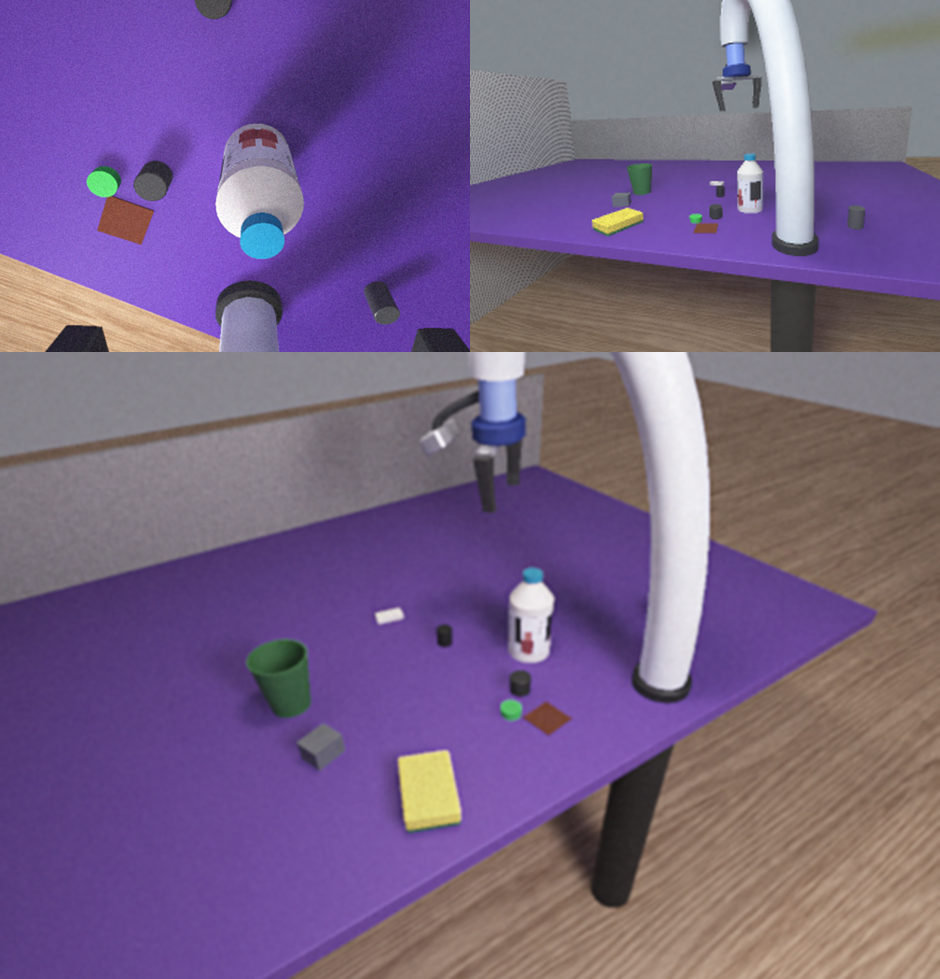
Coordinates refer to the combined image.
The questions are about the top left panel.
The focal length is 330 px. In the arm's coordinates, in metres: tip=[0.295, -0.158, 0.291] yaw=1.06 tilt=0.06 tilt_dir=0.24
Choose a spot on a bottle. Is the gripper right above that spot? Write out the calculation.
Bottle: pixel (258, 190)
Spot straight below the gripper: (250, 107)
Offset right in the picture ~ 0.004 m
Offset up in the picture ~ -0.028 m
Picture right, in the arm's axes = (cos(yaw), sin(yaw)) = (cos(1.06), sin(1.06)) = (0.489, 0.872)
Picture up, in the arm's axes = (-sin(yaw), cos(yaw)) = (-0.872, 0.489)
Move = offset right * picture right + offset up * picture up = 0.004 * (0.489, 0.872) + (-0.028) * (-0.872, 0.489) = (0.026, -0.010) m
Target = tip + move = (0.295, -0.158) + (0.026, -0.010) = (0.321, -0.168) m
Distance to move = sqrt(0.026**2 + (-0.010)**2) = 0.028 m
Lined up (within 0.02 m)? 0.028 >= 0.02, so no
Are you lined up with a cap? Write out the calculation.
Cap: pixel (104, 181)
Spot straight below the gripper: (250, 107)
Offset right in the picture ~ -0.154 m
Offset up in the picture ~ -0.075 m
Picture right, in the arm's axes = (cos(yaw), sin(yaw)) = (cos(1.06), sin(1.06)) = (0.489, 0.872)
Picture up, in the arm's axes = (-sin(yaw), cos(yaw)) = (-0.872, 0.489)
Move = offset right * picture right + offset up * picture up = -0.154 * (0.489, 0.872) + (-0.075) * (-0.872, 0.489) = (-0.010, -0.171) m
Target = tip + move = (0.295, -0.158) + (-0.010, -0.171) = (0.285, -0.329) m
Distance to move = sqrt((-0.010)**2 + (-0.171)**2) = 0.171 m
Lined up (within 0.02 m)? 0.171 >= 0.02, so no
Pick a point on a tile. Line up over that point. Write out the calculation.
Tile: pixel (125, 220)
Spot straight below the gripper: (250, 107)
Offset right in the picture ~ -0.145 m
Offset up in the picture ~ -0.130 m
Picture right, in the arm's axes = (cos(yaw), sin(yaw)) = (cos(1.06), sin(1.06)) = (0.489, 0.872)
Picture up, in the arm's axes = (-sin(yaw), cos(yaw)) = (-0.872, 0.489)
Move = offset right * picture right + offset up * picture up = -0.145 * (0.489, 0.872) + (-0.130) * (-0.872, 0.489) = (0.042, -0.190) m
Target = tip + move = (0.295, -0.158) + (0.042, -0.190) = (0.337, -0.348) m
Distance to move = sqrt(0.042**2 + (-0.190)**2) = 0.195 m
Already lined up (within 0.02 m)? 0.195 >= 0.02, so no
